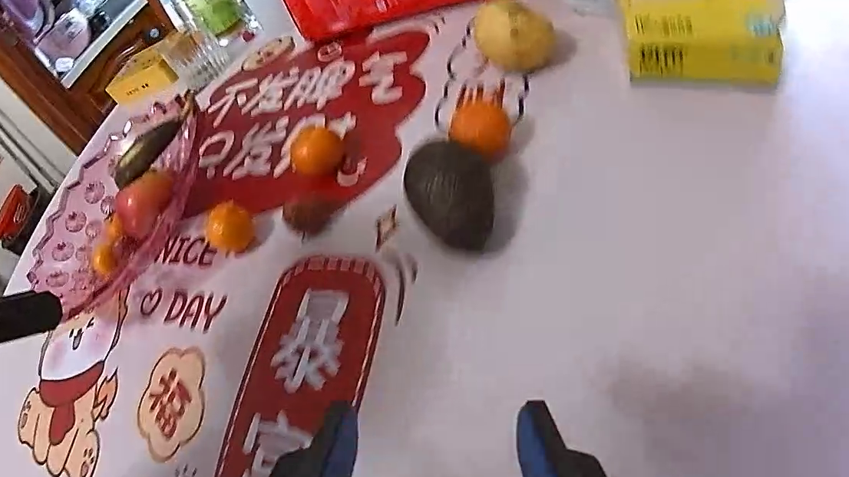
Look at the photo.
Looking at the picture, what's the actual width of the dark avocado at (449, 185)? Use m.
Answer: Maybe 0.055 m.
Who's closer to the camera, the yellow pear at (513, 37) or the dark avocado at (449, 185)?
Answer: The dark avocado is in front.
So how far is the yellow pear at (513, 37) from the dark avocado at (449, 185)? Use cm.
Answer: They're about 15.8 cm apart.
